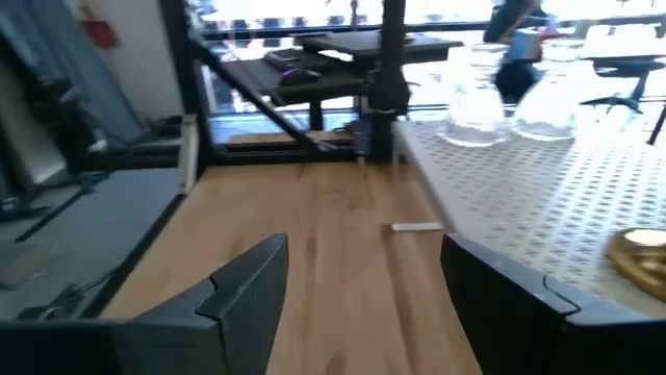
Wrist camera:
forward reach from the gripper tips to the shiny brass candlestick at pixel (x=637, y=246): 67 millimetres
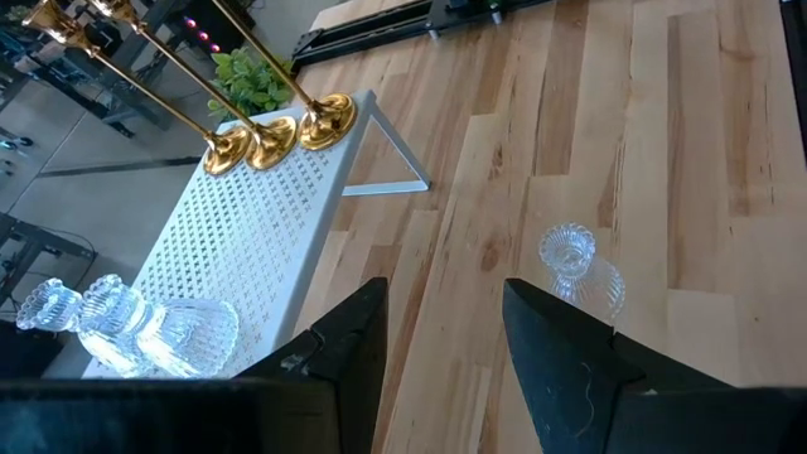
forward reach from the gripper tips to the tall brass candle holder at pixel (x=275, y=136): 329 millimetres
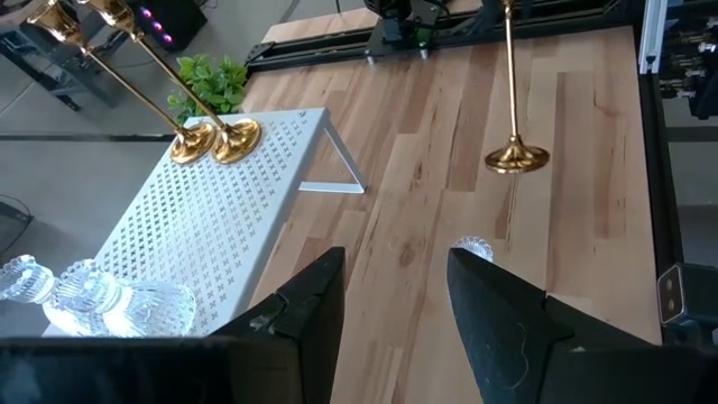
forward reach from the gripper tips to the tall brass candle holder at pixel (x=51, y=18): 262 millimetres
